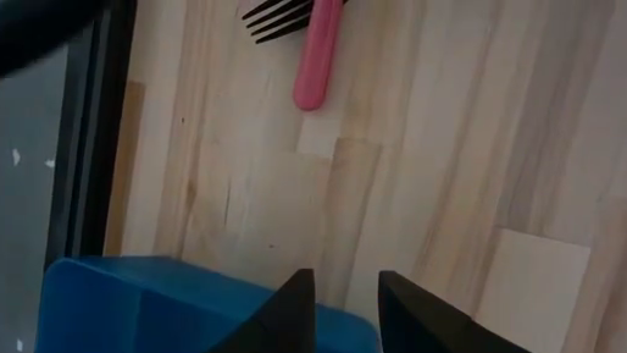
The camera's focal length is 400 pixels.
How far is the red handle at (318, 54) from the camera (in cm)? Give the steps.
Physical size ≈ 1.6 cm
Edge pixels: (303, 51), (332, 57)
Apparent size = √((332 − 303)² + (57 − 51)²) = 30 px
Distance from the camera = focal length × physical size / apparent size = 400 × 1.6 / 30 = 21.3 cm
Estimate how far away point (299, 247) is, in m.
0.236
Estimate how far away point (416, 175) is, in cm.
21.4
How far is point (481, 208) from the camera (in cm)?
20.5
